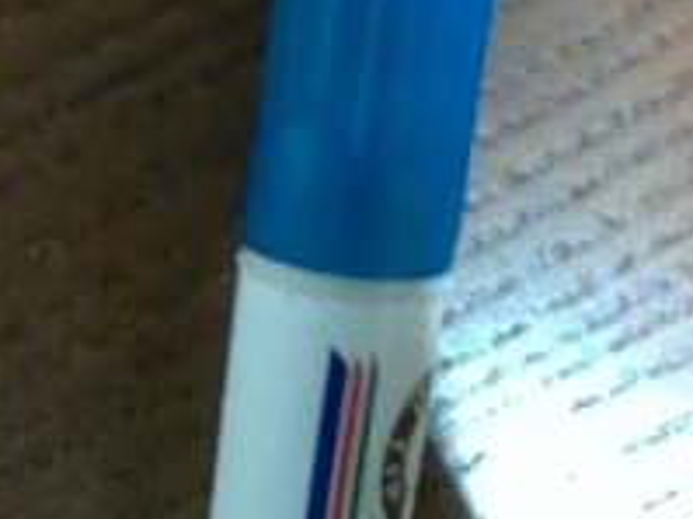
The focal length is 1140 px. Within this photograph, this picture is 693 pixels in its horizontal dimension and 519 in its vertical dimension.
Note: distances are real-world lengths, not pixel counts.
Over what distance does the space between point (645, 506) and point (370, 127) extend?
48 millimetres

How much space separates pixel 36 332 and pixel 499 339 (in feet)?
0.12

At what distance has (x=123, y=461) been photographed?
92 millimetres

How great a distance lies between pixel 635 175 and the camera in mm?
94

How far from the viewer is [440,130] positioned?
7.7cm

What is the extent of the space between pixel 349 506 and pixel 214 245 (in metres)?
0.02

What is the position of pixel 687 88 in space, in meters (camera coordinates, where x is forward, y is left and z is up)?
(0.093, -0.027, 0.014)

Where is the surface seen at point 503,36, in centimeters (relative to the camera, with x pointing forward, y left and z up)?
(8.9, -1.2, 1.7)

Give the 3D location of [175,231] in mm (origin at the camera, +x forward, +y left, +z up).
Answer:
(88, 13, 2)

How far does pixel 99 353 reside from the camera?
0.09 metres

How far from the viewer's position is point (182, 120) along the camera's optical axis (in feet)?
0.28

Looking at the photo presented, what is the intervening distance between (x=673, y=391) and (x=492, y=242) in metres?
0.02

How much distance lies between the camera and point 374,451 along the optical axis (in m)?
0.08

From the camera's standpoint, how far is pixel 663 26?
9.1 cm

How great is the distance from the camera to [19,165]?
0.275ft

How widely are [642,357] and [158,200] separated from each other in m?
0.04

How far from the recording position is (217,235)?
0.290ft

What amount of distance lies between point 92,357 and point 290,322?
0.066 ft
